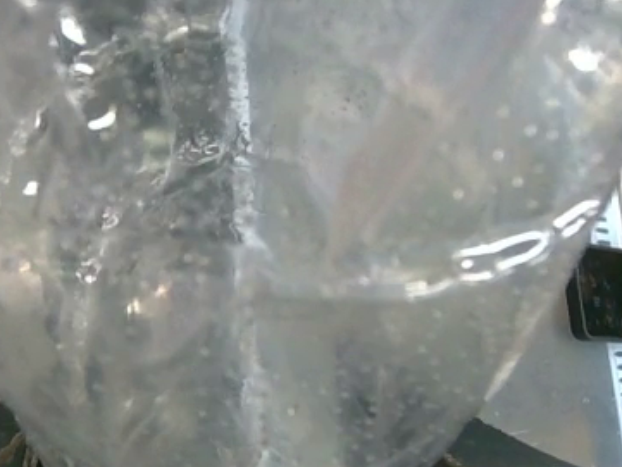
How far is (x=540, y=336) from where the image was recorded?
548 mm

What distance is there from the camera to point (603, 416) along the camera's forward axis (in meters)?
0.576

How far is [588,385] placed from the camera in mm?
574

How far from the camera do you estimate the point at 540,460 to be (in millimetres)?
81

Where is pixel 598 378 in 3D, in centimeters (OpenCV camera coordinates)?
(23.7, 12.1, 58.2)

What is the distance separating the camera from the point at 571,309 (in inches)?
22.56

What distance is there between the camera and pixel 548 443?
1.747ft

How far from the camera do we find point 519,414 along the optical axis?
20.51 inches

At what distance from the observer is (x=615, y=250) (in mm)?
613

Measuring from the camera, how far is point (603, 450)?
567mm
